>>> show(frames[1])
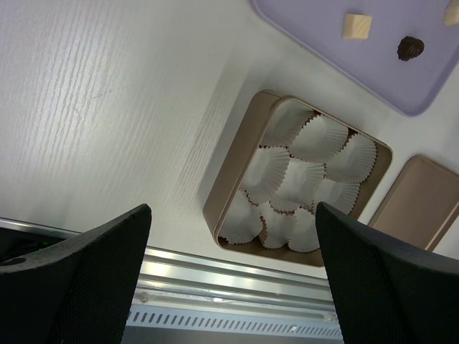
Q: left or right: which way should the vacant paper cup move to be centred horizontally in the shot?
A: Left.
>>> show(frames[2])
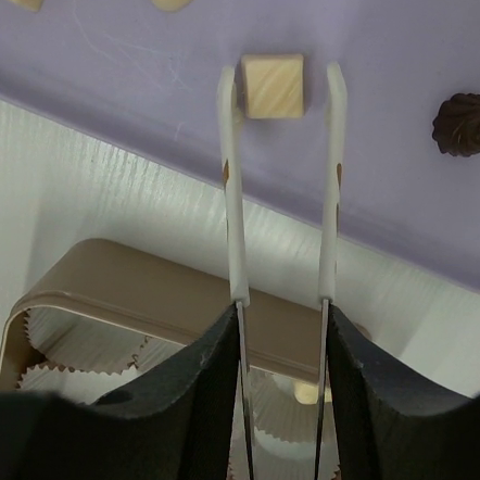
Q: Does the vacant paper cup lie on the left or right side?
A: Left.
